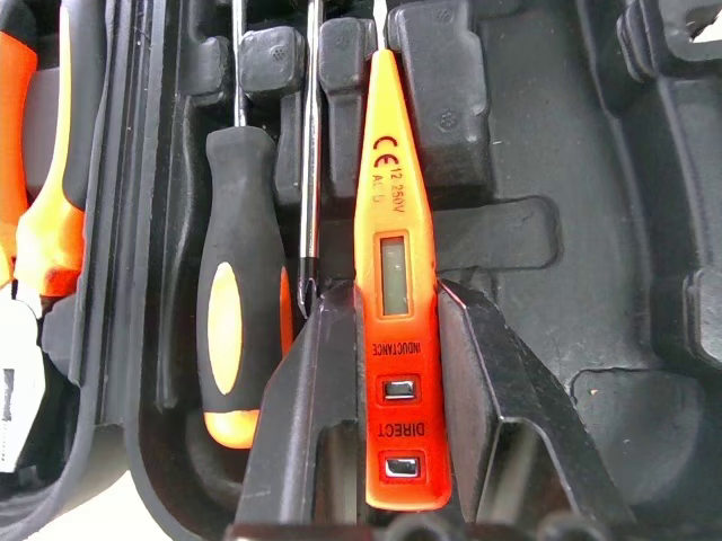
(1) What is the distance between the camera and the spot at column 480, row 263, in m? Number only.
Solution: 0.116
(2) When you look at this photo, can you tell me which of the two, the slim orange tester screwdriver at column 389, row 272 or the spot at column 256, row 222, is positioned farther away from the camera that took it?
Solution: spot at column 256, row 222
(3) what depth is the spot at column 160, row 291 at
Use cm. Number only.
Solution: 11.8
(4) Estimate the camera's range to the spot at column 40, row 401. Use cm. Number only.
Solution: 12.1
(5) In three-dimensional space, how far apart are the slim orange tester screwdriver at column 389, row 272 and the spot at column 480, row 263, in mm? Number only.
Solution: 33
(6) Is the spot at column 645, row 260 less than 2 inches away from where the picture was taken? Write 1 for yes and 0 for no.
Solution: 0
